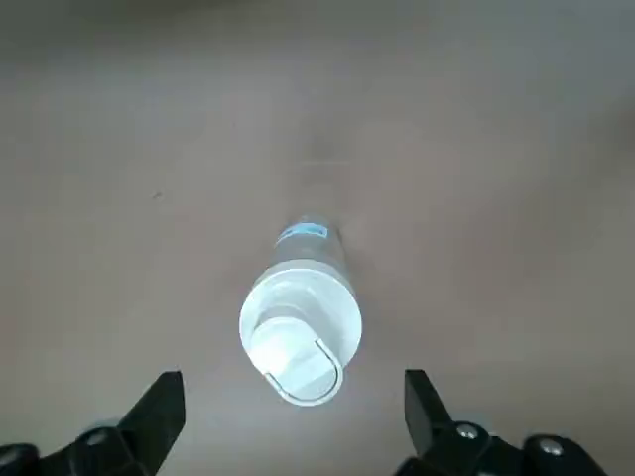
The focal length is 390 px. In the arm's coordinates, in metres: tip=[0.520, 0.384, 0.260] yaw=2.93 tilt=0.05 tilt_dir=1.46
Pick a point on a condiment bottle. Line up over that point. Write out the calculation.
Condiment bottle: at (301, 327)
Spot straight below the gripper: (297, 374)
Error right in the picture ≈ 0.002 m
Error up in the picture ≈ 0.020 m
Picture right, in the arm's axes = (cos(yaw), sin(yaw)) = (cos(2.93), sin(2.93)) = (-0.978, 0.210)
Picture up, in the arm's axes = (-sin(yaw), cos(yaw)) = (-0.210, -0.978)
Move = error right × picture right + error up × picture up = 0.002 × (-0.978, 0.210) + 0.020 × (-0.210, -0.978) = (-0.006, -0.019) m
New position = tip + move = (0.520, 0.384) + (-0.006, -0.019) = (0.514, 0.365) m
Length of the move = √((-0.006)² + (-0.019)²) = 0.01992 m
Lined up before the move (within 0.02 m)? 0.01992 < 0.02, so yes
